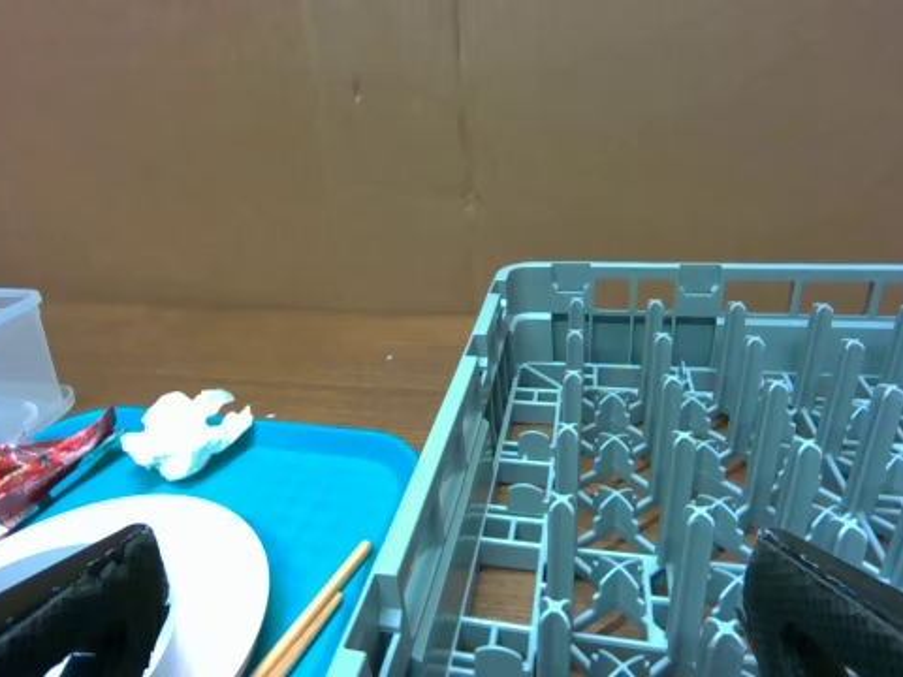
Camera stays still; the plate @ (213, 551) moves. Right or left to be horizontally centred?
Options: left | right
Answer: right
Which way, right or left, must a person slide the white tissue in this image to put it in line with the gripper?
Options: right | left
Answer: right
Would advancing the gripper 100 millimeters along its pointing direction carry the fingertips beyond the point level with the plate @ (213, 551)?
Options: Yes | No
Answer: No
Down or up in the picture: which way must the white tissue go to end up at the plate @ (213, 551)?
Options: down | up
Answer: down
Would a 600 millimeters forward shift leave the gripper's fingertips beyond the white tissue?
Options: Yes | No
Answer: Yes
